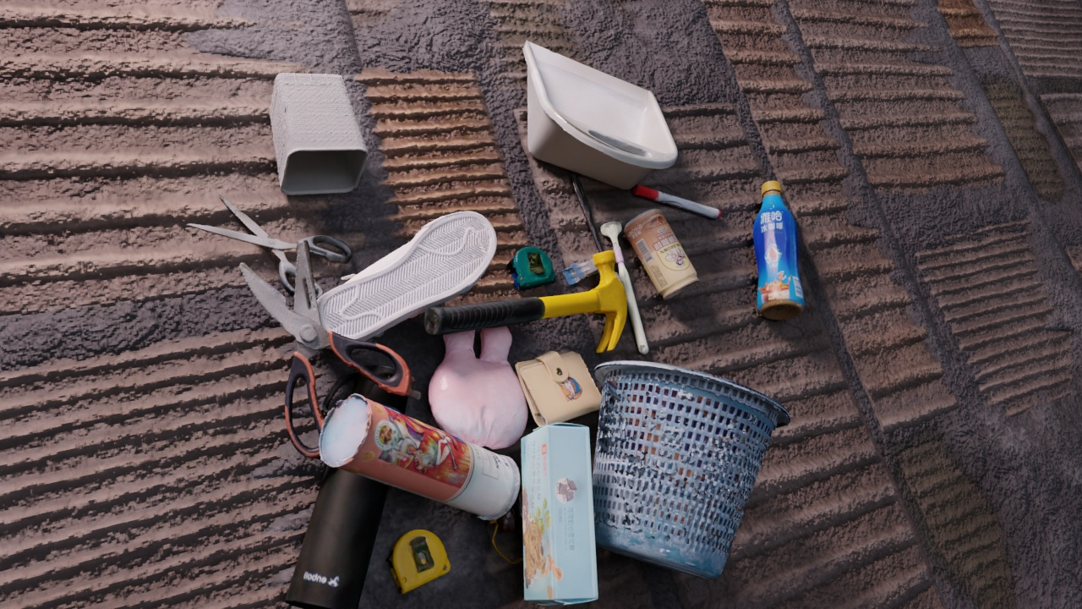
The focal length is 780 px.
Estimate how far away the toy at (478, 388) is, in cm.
88.6
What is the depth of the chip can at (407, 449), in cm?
76.9
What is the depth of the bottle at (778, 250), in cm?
115.7
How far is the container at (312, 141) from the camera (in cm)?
90.1
